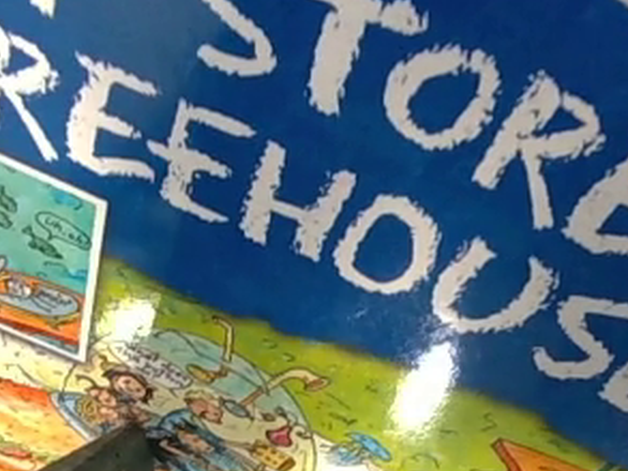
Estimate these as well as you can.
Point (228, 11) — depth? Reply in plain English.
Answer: Maybe 8.5 cm.
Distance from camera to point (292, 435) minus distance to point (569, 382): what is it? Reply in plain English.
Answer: About 2.5 cm.
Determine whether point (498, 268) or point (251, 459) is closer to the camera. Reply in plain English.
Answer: Looks like point (498, 268).
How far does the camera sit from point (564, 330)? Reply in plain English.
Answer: Somewhere near 9.1 cm.
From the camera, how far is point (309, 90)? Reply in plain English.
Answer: The camera is 8.8 cm from point (309, 90).
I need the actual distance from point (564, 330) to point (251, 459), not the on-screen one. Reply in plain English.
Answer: I get 5.8 cm.
